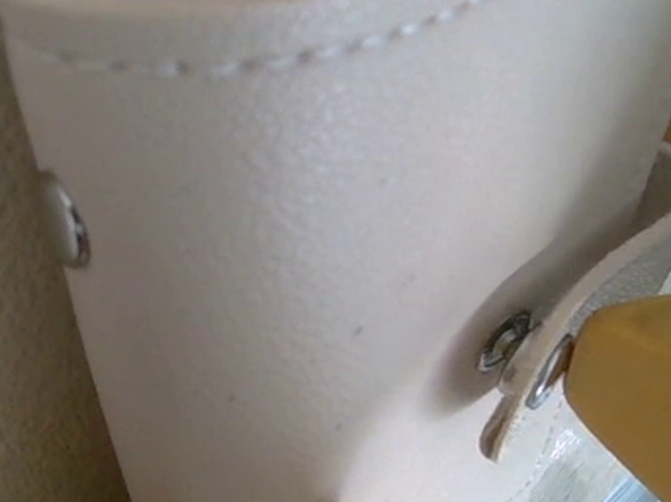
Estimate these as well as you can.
[request] Can you see whether the spot at <87, 213> or the spot at <423, 368> is farther from the camera?
[reply] The spot at <423, 368>.
[request] Relative to the camera, is the spot at <482, 2> nearer than the spot at <413, 383>?
[reply] Yes.
[request] What's the distance to the spot at <376, 317> from the camera position?
[reply] 0.064 metres.
[request] Give me the depth of the spot at <437, 299>.
[reply] 0.072 metres.
